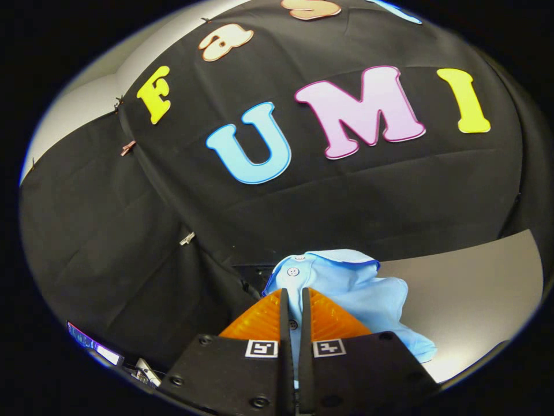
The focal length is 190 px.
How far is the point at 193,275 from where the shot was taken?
3.261ft

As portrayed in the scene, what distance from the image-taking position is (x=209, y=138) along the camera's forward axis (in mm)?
725

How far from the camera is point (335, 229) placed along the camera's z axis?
0.787m

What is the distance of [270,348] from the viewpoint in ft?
0.199

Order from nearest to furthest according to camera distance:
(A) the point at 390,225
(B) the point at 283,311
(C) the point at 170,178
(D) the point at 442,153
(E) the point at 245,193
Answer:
(B) the point at 283,311 < (D) the point at 442,153 < (A) the point at 390,225 < (E) the point at 245,193 < (C) the point at 170,178

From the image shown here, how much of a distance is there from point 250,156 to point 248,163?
36 millimetres

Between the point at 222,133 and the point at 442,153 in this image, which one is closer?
the point at 442,153

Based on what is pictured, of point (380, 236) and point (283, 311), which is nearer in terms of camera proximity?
point (283, 311)

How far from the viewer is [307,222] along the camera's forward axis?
2.680 ft

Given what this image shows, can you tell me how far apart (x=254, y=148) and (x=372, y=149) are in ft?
1.405

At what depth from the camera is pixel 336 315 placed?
93 millimetres

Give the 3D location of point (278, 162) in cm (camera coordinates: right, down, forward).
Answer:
(0.3, -19.7, 69.8)

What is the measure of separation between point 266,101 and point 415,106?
0.505m

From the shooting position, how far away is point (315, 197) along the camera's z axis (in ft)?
2.404

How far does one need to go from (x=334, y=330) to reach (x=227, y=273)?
1.253 metres

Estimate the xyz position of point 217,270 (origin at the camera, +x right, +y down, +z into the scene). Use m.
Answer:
(-0.403, 0.470, 1.155)

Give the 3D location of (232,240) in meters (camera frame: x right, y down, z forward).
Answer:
(-0.263, 0.210, 1.066)

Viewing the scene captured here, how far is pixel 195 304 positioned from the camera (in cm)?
94.6

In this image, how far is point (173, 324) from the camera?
2.478ft

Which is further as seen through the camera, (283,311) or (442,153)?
(442,153)

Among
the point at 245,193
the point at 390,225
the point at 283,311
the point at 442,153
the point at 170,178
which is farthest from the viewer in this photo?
the point at 170,178

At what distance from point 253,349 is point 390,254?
90.4 centimetres

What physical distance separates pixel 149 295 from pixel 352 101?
1316mm
